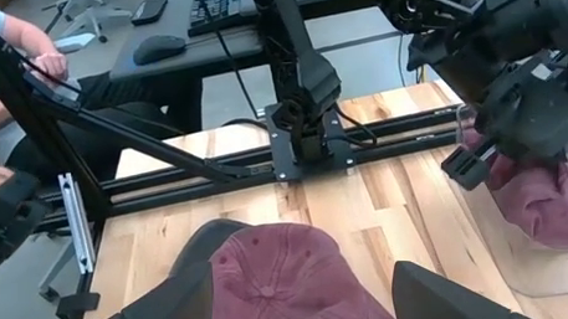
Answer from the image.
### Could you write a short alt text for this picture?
A robot's wrist camera looks down at a maroon cap on a wooden table, with black robot arms and a person sitting nearby.

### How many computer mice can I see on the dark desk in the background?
There is one computer mouse on the desk.

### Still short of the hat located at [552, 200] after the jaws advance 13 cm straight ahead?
Yep

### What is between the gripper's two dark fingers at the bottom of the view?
A maroon cap

